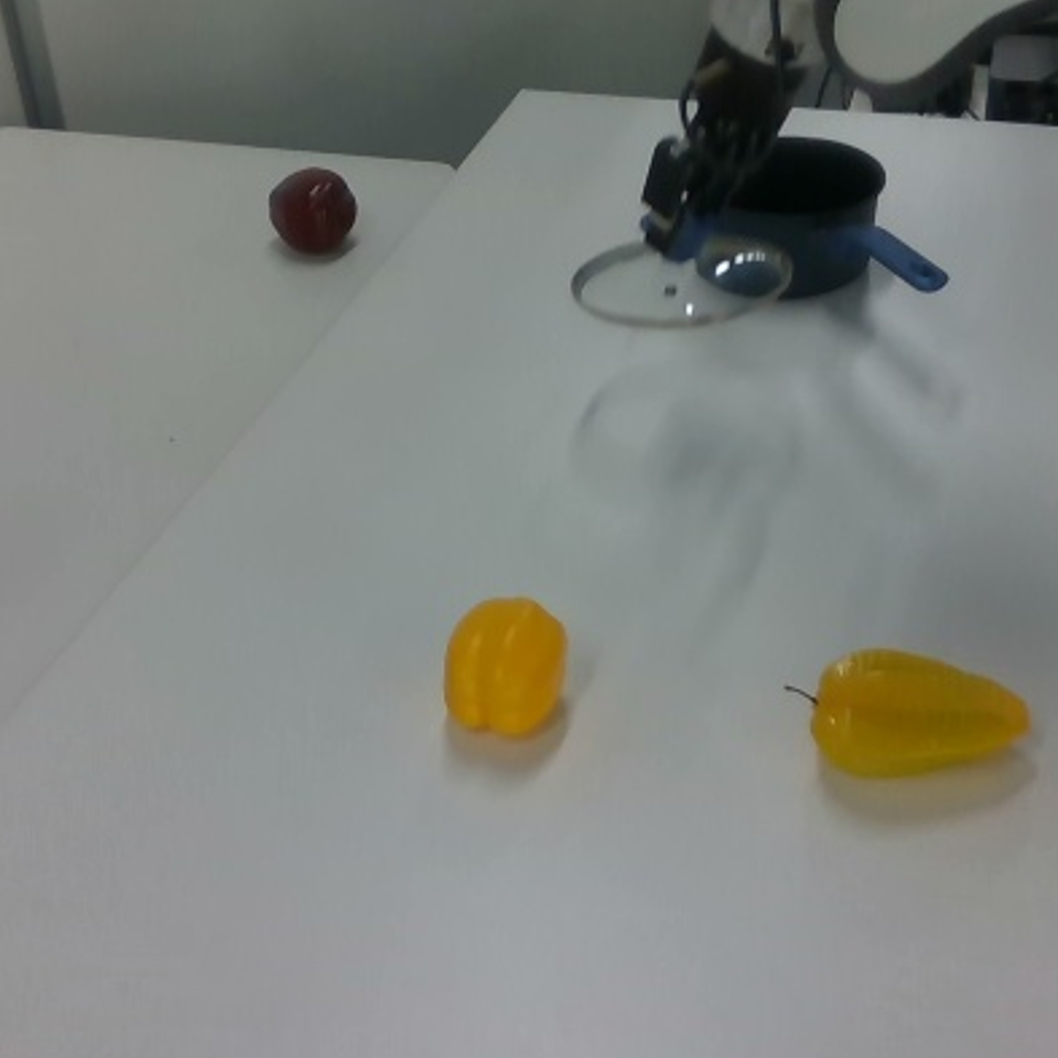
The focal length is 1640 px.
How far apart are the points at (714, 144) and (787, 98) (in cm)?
6.0
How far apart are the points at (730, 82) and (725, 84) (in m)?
0.005
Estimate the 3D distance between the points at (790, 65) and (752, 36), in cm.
4.1
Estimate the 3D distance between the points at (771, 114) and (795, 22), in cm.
7.9
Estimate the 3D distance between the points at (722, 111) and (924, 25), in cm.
21.4
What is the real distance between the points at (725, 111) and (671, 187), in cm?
6.4
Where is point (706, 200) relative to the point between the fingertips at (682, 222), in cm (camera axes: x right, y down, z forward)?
2.0, -1.9, 1.0
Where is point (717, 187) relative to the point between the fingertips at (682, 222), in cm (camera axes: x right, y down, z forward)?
2.6, -2.6, -0.3
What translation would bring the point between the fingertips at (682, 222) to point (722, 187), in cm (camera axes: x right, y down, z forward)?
3.0, -2.6, -0.7
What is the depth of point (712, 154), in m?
1.188
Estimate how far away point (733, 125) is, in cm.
117.9
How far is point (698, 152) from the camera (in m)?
1.188
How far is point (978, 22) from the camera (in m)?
0.946
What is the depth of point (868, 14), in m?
0.960
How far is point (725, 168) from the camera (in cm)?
125.0
